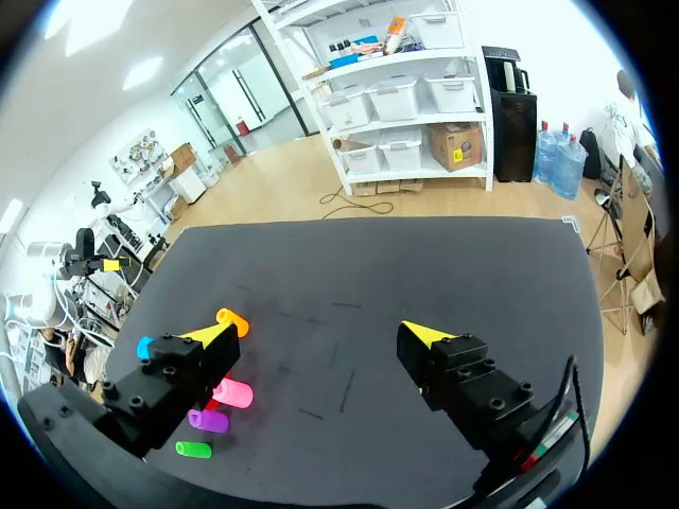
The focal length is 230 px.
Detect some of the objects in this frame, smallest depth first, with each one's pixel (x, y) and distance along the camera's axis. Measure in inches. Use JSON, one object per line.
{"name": "purple plastic cup", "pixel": [212, 421], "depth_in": 8.3}
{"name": "white storage bin", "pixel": [451, 93], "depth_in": 33.6}
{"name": "white storage bin", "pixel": [394, 98], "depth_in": 38.8}
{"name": "white metal shelf", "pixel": [428, 113], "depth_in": 41.0}
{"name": "cardboard box", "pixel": [456, 146], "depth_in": 43.6}
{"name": "white storage bin", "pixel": [349, 107], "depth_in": 44.2}
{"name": "white storage bin", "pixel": [401, 148], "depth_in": 50.2}
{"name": "white metal shelf", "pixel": [430, 169], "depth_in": 52.0}
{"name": "cardboard box", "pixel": [406, 185], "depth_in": 57.7}
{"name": "white storage bin", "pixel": [360, 160], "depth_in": 58.9}
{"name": "cardboard box", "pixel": [385, 187], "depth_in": 60.9}
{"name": "cardboard box", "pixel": [364, 189], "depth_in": 65.2}
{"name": "cardboard box", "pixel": [183, 157], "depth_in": 127.3}
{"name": "cardboard box", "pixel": [180, 206], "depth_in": 133.0}

